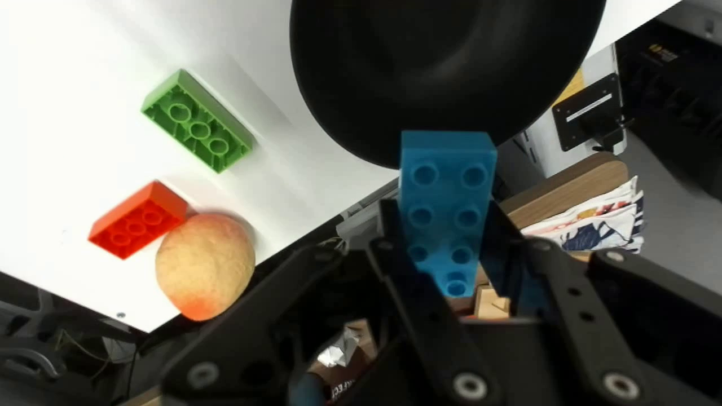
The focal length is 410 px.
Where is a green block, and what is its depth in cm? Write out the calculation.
Location: (181, 106)
Opposite edges: (180, 142), (218, 102)
Span in the image = sqrt((218 - 180)^2 + (142 - 102)^2) = 55 px
True span ≈ 3.6 cm
Depth = focal length * true span / span in the image = 410 * 3.6 / 55 = 26.8 cm
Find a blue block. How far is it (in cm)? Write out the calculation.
Location: (447, 157)
Opposite edges: (400, 211), (485, 215)
Span in the image = sqrt((485 - 400)^2 + (215 - 211)^2) = 85 px
True span ≈ 3.1 cm
Depth = focal length * true span / span in the image = 410 * 3.1 / 85 = 15.0 cm
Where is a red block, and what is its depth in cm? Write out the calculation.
Location: (149, 215)
Opposite edges: (101, 247), (176, 195)
Span in the image = sqrt((176 - 101)^2 + (247 - 195)^2) = 91 px
True span ≈ 6.8 cm
Depth = focal length * true span / span in the image = 410 * 6.8 / 91 = 30.6 cm
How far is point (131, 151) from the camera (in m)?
0.291
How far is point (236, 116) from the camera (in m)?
0.290
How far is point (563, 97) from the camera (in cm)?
89.6
